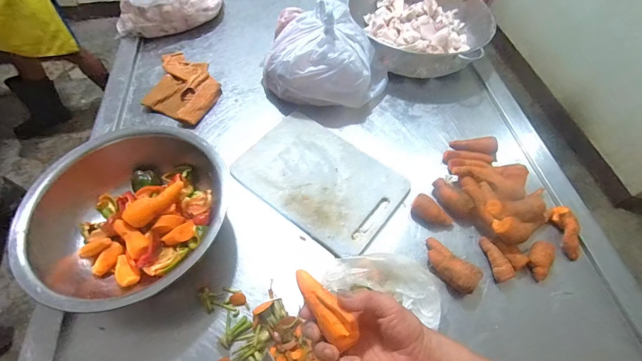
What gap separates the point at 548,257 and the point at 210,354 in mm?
625

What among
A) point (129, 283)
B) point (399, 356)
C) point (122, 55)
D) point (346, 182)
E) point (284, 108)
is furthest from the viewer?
point (122, 55)

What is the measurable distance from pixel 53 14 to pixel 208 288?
4.696 feet

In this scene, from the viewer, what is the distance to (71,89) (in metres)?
1.867

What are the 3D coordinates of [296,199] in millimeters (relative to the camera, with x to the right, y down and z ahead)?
(-52, 40, 660)

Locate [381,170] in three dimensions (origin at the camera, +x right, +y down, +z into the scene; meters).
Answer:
(0.137, -0.023, 0.706)

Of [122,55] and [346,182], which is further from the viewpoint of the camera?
[122,55]

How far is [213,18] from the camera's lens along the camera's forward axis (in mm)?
982

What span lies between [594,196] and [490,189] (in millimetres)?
1471

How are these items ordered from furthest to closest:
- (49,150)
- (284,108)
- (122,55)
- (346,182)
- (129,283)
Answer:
(49,150), (122,55), (284,108), (346,182), (129,283)

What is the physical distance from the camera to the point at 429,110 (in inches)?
31.97

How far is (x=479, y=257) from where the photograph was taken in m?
0.615

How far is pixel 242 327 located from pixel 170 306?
136 millimetres

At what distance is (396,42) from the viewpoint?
0.881 m

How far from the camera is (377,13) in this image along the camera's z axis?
0.971 meters

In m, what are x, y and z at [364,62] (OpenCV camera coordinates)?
(0.104, -0.284, 0.754)

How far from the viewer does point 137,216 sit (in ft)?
1.844

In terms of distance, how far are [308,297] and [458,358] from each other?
0.592 feet

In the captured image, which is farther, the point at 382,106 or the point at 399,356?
the point at 382,106

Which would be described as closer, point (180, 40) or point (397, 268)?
point (397, 268)

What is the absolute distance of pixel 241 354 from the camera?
0.500 meters

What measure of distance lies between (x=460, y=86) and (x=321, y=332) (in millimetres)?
778

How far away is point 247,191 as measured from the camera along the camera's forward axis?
674 millimetres
